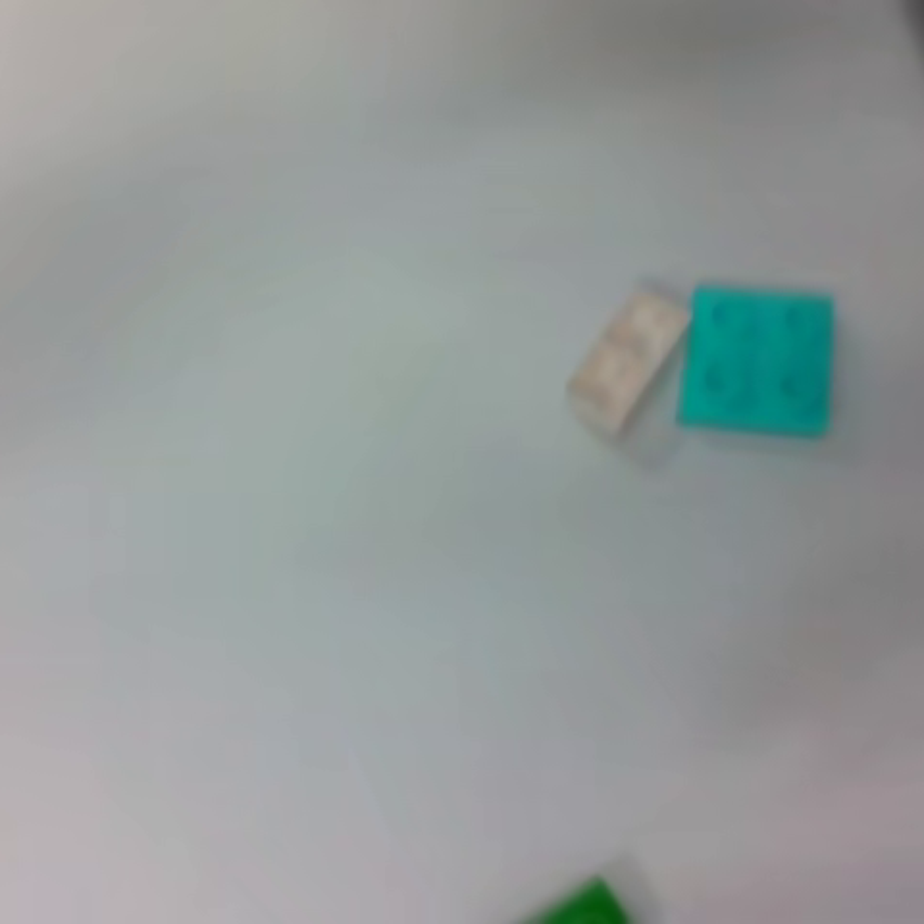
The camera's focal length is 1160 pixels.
**Question:** how far is the teal block at (x=759, y=360) from the cream block at (x=626, y=360) in real life
I need it in inches. Reply in plain English.
**Answer:** Estimated: 1 in.

**Question:** Find the distance between the cream block at (x=626, y=360) and the camera. I need it in inches. Reply in plain English.
**Answer:** I'd estimate 11 in.

